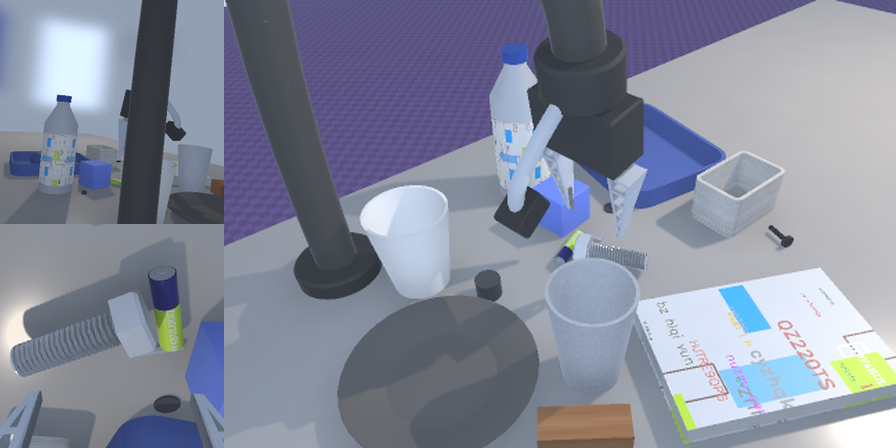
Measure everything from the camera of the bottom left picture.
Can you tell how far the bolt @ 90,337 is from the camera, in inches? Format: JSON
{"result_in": 5.5}
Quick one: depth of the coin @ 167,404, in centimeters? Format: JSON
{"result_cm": 21.9}
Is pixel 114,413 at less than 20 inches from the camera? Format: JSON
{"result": true}
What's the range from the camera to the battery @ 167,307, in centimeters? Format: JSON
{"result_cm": 14.0}
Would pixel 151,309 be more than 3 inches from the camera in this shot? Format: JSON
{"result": true}
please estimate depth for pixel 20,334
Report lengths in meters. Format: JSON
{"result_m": 0.168}
